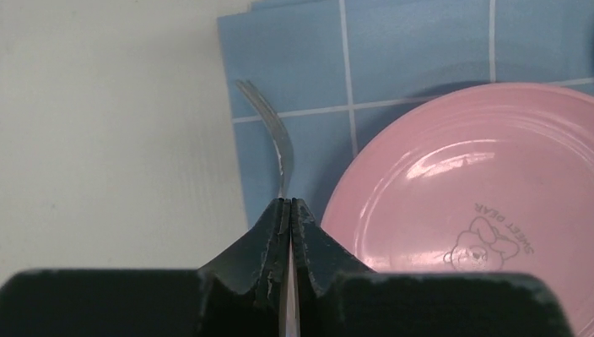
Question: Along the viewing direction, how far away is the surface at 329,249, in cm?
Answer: 9.2 centimeters

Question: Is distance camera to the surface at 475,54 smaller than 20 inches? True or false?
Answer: true

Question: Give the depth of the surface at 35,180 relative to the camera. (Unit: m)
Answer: 0.242 meters

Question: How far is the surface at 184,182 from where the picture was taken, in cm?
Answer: 23.5 centimeters

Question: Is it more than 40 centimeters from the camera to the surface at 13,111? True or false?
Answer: false

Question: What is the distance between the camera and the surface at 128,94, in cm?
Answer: 22.8 centimeters

